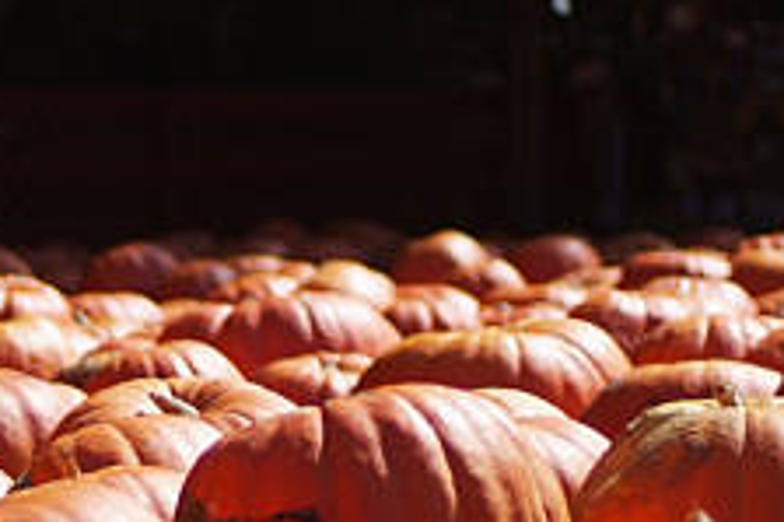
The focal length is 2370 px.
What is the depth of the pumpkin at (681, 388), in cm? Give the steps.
Edges: (583, 422), (771, 369)
Real span ~ 38.6 cm
Apparent span = sqrt((771 - 583)**2 + (422 - 369)**2) = 195 px
Distance = focal length * real span / apparent span = 2370 * 38.6 / 195 = 469.1 cm
